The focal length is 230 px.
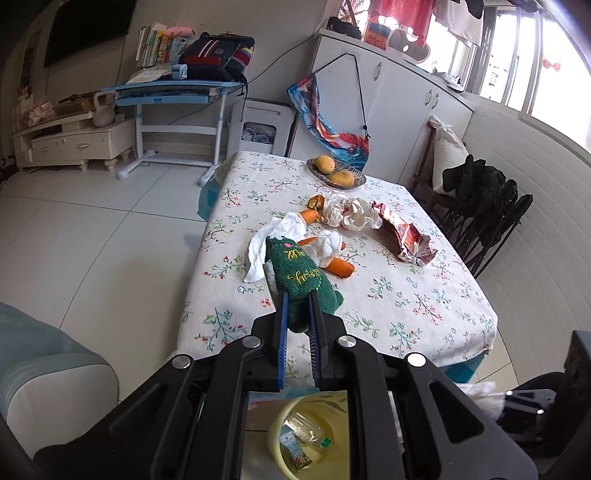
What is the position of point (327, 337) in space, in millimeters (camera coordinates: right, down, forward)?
(13, 38, 82)

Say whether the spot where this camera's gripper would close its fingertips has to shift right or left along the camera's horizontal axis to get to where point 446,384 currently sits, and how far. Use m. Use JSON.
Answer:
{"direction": "right", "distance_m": 0.047}

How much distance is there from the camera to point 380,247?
1.199 feet

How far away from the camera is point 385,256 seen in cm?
34.9

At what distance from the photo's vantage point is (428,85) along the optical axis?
997 millimetres

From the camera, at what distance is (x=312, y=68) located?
0.981 m

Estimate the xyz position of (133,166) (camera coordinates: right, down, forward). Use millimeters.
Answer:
(-1042, -479, 1157)

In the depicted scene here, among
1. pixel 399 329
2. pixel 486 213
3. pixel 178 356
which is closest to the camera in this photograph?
pixel 178 356

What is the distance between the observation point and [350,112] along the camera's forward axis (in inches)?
45.10

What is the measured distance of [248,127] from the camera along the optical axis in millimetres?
1207

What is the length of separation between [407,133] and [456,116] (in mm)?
447

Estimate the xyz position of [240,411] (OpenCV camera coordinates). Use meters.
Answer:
(-0.014, 0.046, 0.047)

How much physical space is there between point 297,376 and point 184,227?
88.2cm

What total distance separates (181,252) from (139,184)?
64.3 cm

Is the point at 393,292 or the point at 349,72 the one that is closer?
the point at 393,292

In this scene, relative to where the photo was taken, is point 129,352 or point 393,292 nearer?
point 393,292

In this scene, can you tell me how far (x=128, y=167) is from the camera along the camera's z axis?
3.658 ft

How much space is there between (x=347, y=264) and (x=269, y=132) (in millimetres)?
1175

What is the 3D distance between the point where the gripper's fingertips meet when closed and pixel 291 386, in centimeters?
13.6

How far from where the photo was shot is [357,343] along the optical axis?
7.3 cm

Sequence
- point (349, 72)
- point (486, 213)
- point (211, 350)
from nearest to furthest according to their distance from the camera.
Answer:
point (211, 350)
point (486, 213)
point (349, 72)

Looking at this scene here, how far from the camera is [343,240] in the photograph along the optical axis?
0.354 meters

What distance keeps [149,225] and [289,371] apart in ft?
3.081

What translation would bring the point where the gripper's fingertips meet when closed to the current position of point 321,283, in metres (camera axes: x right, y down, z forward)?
(0.016, -0.009, 0.001)

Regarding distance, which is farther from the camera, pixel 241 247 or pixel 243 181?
pixel 243 181

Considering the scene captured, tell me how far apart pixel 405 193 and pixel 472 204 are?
2.288 ft

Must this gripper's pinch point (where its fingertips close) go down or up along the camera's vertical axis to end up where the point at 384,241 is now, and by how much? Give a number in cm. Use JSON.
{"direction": "up", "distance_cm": 3.2}
